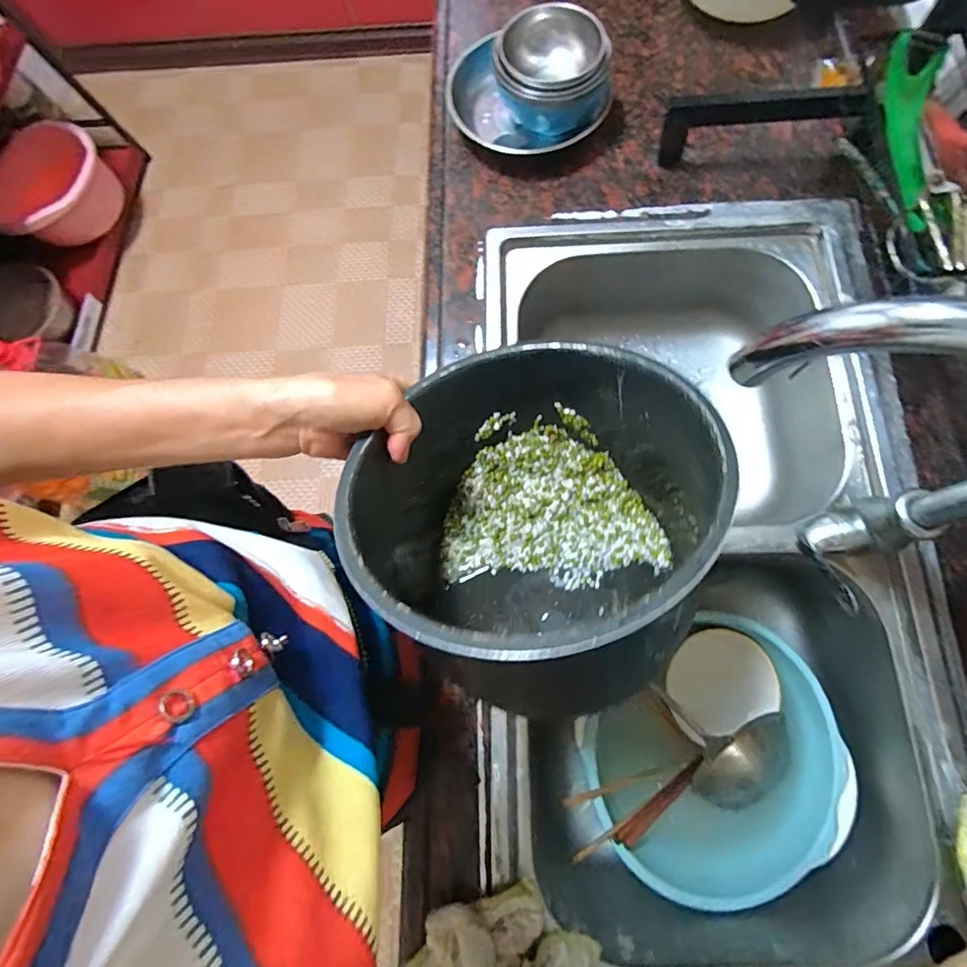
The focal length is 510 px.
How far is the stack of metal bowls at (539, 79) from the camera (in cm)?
63.2
